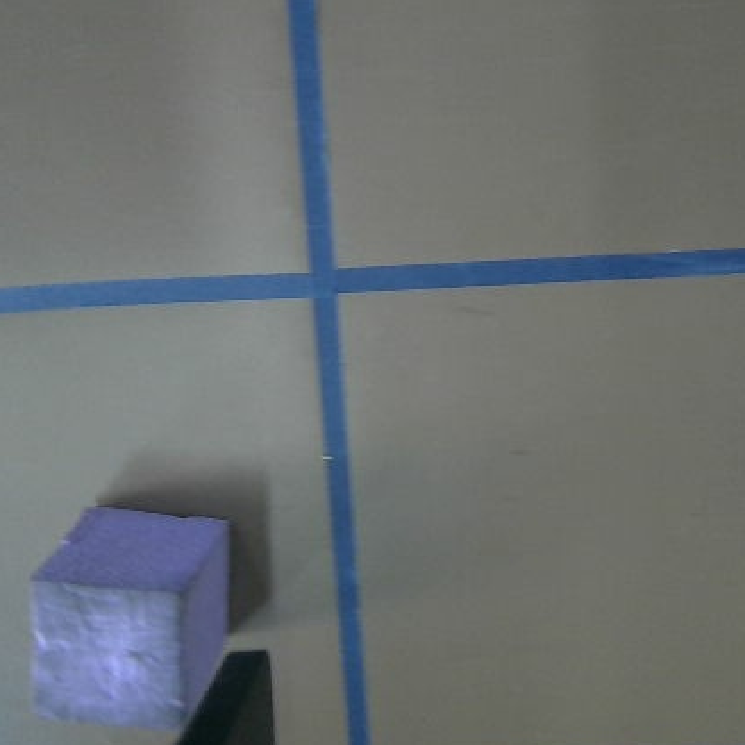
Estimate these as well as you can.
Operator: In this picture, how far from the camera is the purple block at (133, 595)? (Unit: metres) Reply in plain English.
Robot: The estimated depth of the purple block at (133, 595) from the camera is 0.299 metres.
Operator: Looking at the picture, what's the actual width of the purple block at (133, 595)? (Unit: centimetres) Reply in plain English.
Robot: To fit around the purple block at (133, 595), the fingers should spread 7.6 centimetres.
